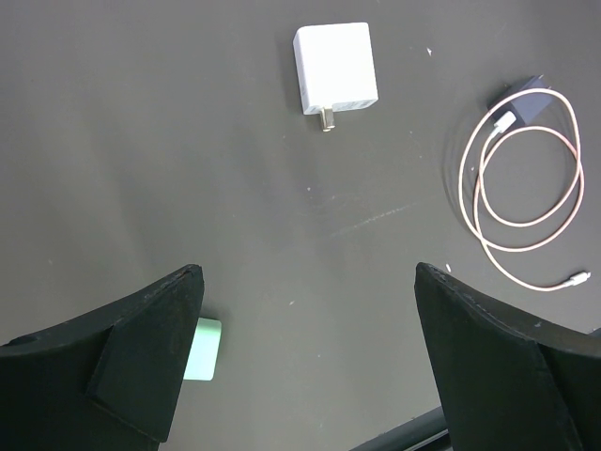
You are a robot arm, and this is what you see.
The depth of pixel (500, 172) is 12.9in.
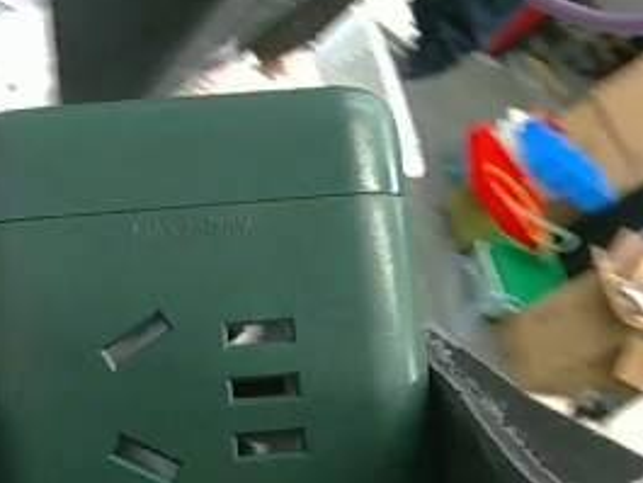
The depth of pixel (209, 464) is 4.2in.
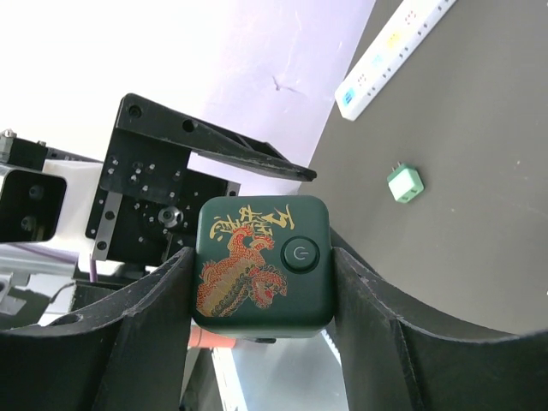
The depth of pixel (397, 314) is 3.1in.
